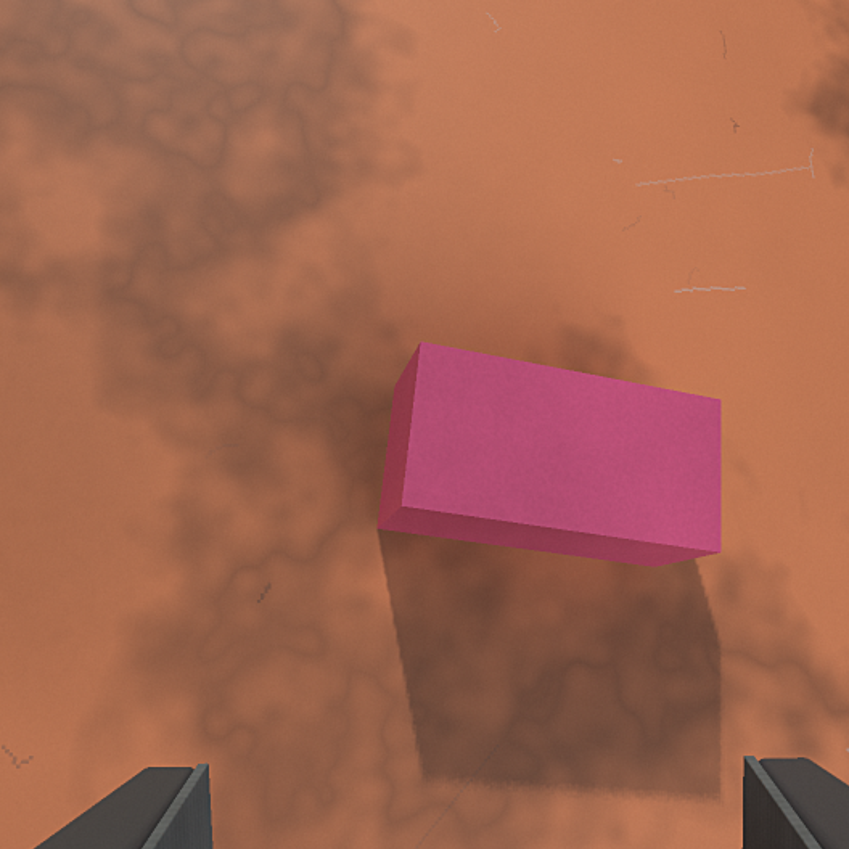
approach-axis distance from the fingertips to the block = 4 centimeters
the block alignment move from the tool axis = right by 1 centimeter, up by 4 centimeters
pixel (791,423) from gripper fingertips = 11 centimeters
